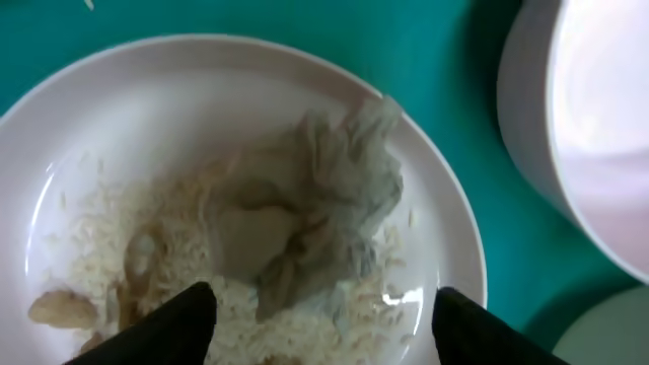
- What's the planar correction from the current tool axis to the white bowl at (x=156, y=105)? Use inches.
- Left by 2.3 inches, up by 1.8 inches
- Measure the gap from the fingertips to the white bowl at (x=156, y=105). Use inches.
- Around 3.4 inches
